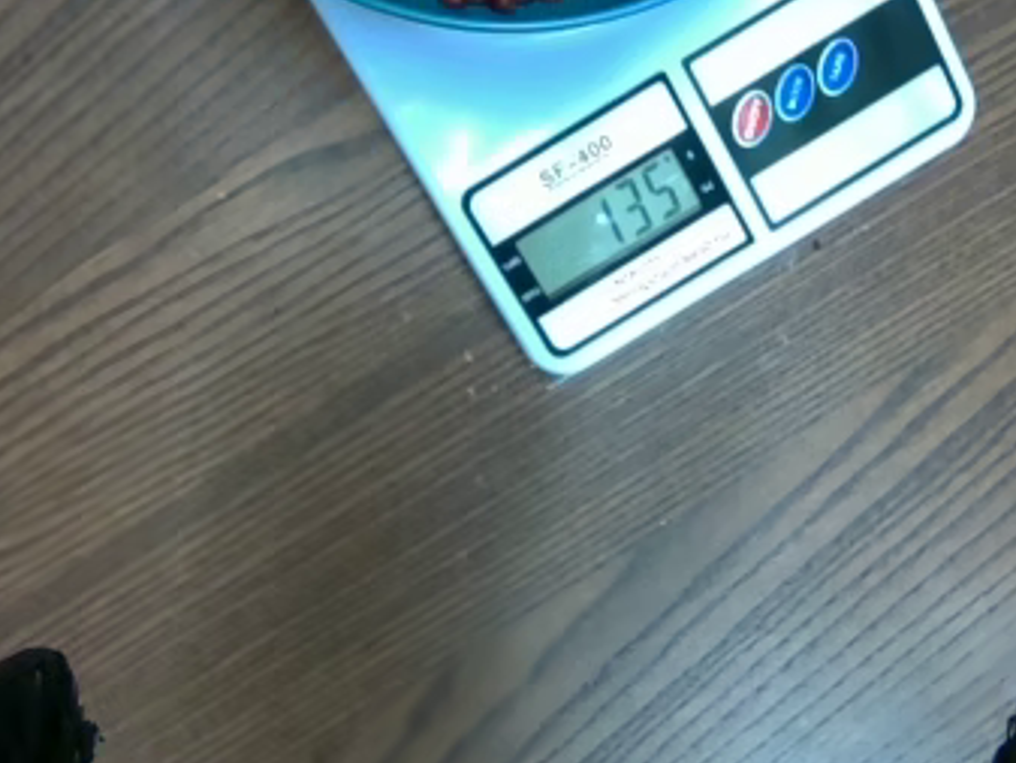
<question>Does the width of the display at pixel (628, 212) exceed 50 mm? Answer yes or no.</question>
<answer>no</answer>
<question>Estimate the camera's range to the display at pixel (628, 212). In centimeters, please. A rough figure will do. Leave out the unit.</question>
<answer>28</answer>
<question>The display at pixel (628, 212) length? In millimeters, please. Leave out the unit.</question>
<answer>53</answer>
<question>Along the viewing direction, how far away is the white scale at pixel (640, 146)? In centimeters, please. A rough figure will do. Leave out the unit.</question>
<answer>28</answer>
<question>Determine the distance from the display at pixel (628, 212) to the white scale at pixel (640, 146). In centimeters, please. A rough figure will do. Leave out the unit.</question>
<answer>2</answer>
